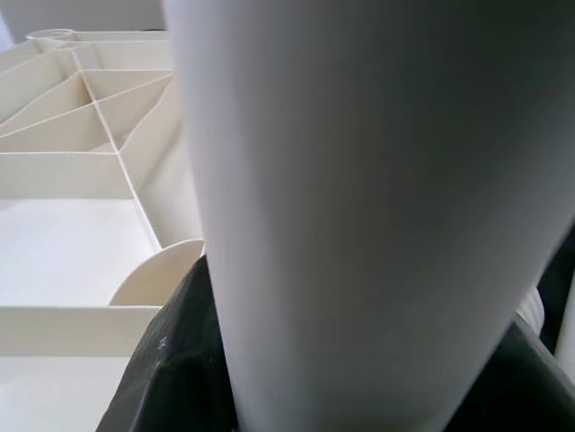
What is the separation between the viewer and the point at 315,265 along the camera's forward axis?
0.052 meters

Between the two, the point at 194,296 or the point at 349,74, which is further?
the point at 194,296

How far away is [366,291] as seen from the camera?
0.052 metres

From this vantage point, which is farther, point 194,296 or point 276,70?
point 194,296

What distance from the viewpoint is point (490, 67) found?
1.56 inches

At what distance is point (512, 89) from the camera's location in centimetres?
4.1

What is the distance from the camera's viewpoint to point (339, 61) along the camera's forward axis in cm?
4.1

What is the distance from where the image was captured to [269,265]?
55 millimetres

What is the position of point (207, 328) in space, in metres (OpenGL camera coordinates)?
(-0.013, -0.019, -0.060)

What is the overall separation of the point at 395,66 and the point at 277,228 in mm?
26

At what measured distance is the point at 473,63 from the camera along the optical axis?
1.56 inches

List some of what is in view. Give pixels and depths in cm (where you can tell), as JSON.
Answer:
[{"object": "ribbed tabletop", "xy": [72, 226]}, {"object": "leg", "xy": [360, 180], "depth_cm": 4.5}]

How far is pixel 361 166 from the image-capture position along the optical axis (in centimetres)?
4.5

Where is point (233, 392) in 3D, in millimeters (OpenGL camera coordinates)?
(-9, -30, -61)
